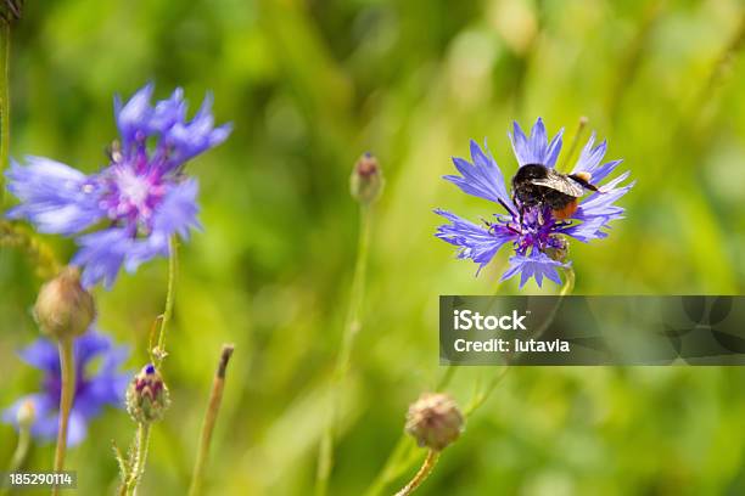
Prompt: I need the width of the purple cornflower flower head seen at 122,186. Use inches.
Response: 1.5

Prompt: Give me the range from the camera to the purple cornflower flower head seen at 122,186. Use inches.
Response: 11.4

